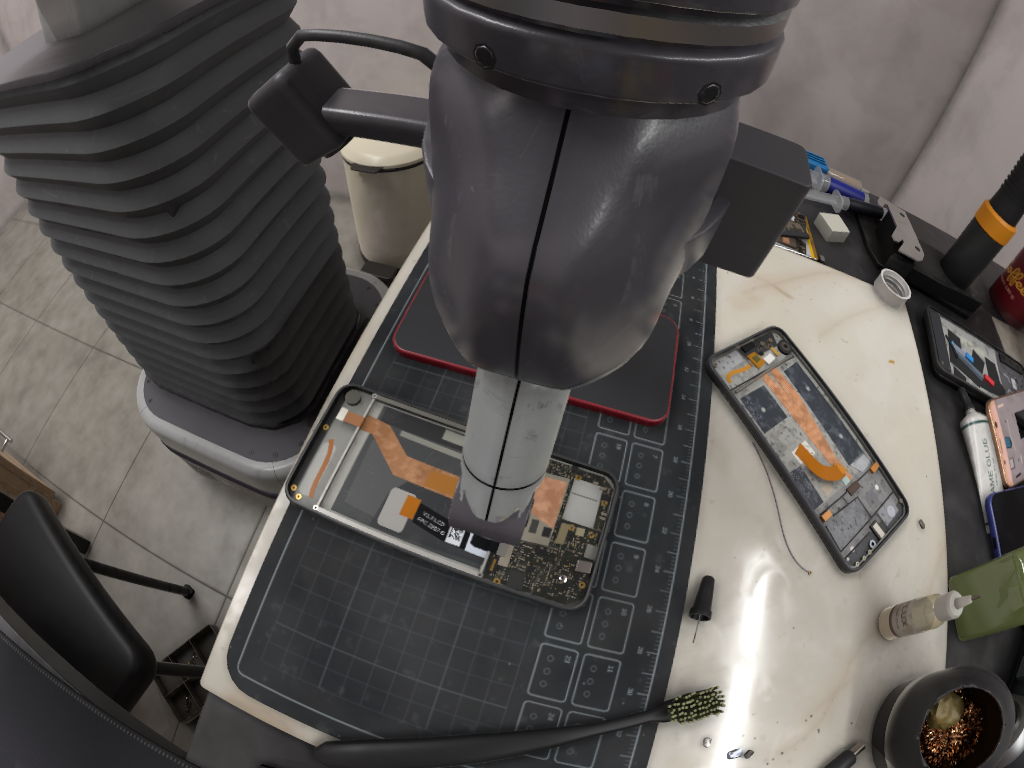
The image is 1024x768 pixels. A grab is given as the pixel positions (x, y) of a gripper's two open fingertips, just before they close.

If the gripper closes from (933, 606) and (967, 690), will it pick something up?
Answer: No

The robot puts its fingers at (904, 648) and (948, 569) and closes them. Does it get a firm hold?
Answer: Yes

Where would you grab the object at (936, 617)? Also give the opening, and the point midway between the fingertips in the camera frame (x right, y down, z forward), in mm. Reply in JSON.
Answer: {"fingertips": [[927, 559], [932, 664]], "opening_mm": 56, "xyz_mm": [212, 115, 176]}

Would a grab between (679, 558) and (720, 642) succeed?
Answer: No

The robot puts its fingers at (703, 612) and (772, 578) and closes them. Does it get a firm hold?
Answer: No

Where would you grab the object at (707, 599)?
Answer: [[654, 595], [742, 604]]

